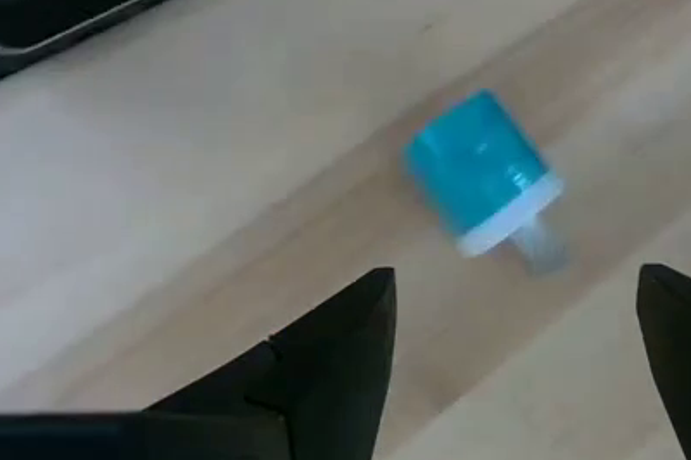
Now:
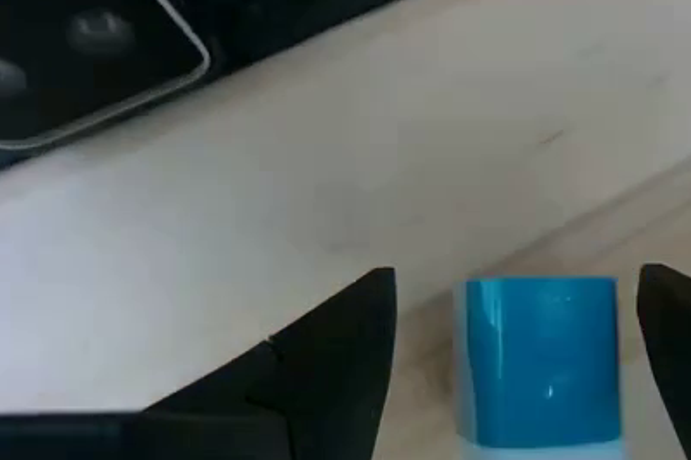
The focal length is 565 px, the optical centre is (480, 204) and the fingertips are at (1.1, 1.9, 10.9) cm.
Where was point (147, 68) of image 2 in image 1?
out of view
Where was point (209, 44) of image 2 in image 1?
out of view
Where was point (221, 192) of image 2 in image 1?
[180, 86]
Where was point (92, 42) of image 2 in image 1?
out of view
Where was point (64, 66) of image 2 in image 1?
out of view
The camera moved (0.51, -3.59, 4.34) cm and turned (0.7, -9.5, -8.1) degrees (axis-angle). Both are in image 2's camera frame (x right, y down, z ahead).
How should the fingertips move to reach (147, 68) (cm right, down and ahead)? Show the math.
Match in image 1: out of view, so can't triangulate
Depth by eye ≈ 10.2 cm
Right of the camera = (x - centre x) * depth / focal length = (147 - 480) * 10.2 / 565 = -6.0 cm
Down from the camera = (y - centre y) * depth / focal length = (68 - 204) * 10.2 / 565 = -2.5 cm
Offset = (right, down, depth) - fingertips = (-6.0, -2.5, 10.2) - (1.1, 1.9, 10.9) = (-7.1, -4.4, -0.7) cm
Would the fingertips close on that exact spot? no
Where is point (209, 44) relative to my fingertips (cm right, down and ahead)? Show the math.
Match in image 1: out of view, so can't triangulate
Depth by eye ≈ 10.8 cm
Right of the camera = (x - centre x) * depth / focal length = (209 - 480) * 10.8 / 565 = -5.2 cm
Down from the camera = (y - centre y) * depth / focal length = (44 - 204) * 10.8 / 565 = -3.1 cm
Offset = (right, down, depth) - fingertips = (-5.2, -3.1, 10.8) - (1.1, 1.9, 10.9) = (-6.3, -5.0, -0.1) cm
Would the fingertips close on that exact spot? no
